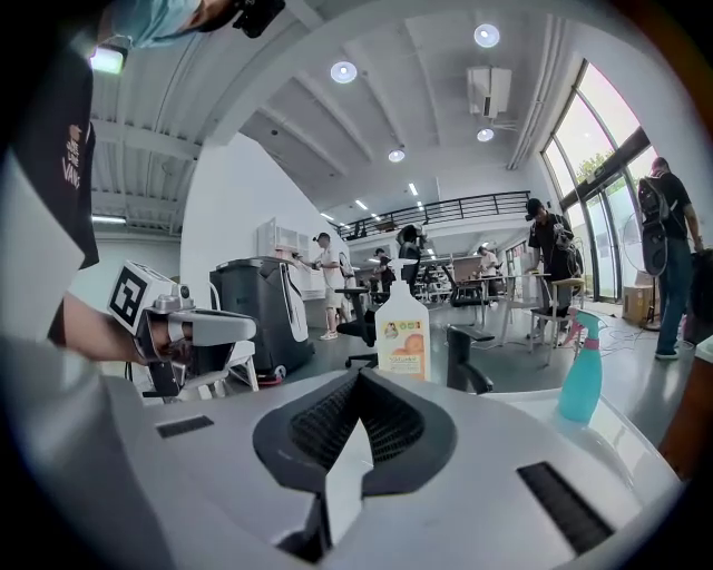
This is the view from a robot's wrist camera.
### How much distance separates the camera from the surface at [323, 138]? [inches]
188.7 in

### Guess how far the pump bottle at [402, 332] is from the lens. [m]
0.288 m

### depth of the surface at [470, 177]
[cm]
483.9 cm

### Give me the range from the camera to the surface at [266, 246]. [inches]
95.6 in

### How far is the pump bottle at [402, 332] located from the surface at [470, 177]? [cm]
728.5 cm

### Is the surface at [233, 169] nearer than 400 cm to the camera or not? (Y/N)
Y

